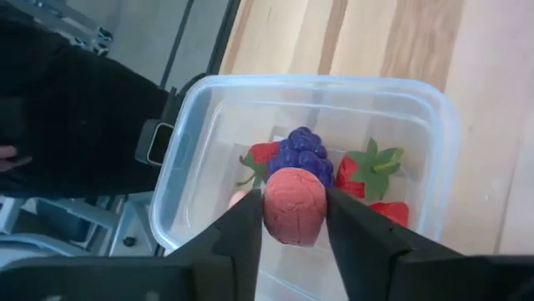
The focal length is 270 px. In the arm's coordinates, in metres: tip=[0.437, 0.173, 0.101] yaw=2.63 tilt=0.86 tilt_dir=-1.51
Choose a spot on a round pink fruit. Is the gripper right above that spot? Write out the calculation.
Round pink fruit: at (293, 205)
Spot straight below the gripper: (295, 198)
Offset right in the picture ≈ 0.005 m
Offset up in the picture ≈ -0.005 m
Picture right, in the arm's axes = (cos(yaw), sin(yaw)) = (cos(2.63), sin(2.63)) = (-0.872, 0.490)
Picture up, in the arm's axes = (-sin(yaw), cos(yaw)) = (-0.490, -0.872)
Move = offset right * picture right + offset up * picture up = 0.005 * (-0.872, 0.490) + (-0.005) * (-0.490, -0.872) = (-0.002, 0.007) m
Goal = tip + move = (0.437, 0.173) + (-0.002, 0.007) = (0.435, 0.180) m
Length of the move = sqrt((-0.002)^2 + 0.007^2) = 0.007 m
Lined up (within 0.02 m)? 0.007 < 0.02, so yes
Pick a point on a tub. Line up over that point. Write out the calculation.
Tub: at (434, 159)
Spot straight below the gripper: (295, 198)
Offset right in the picture ≈ 0.050 m
Offset up in the picture ≈ 0.015 m
Picture right, in the arm's axes = (cos(yaw), sin(yaw)) = (cos(2.63), sin(2.63)) = (-0.872, 0.490)
Picture up, in the arm's axes = (-sin(yaw), cos(yaw)) = (-0.490, -0.872)
Move = offset right * picture right + offset up * picture up = 0.050 * (-0.872, 0.490) + 0.015 * (-0.490, -0.872) = (-0.051, 0.011) m
Goal = tip + move = (0.437, 0.173) + (-0.051, 0.011) = (0.386, 0.184) m
Length of the move = sqrt((-0.051)^2 + 0.011^2) = 0.052 m
Lined up before moving (within 0.02 m)? 0.052 >= 0.02, so no
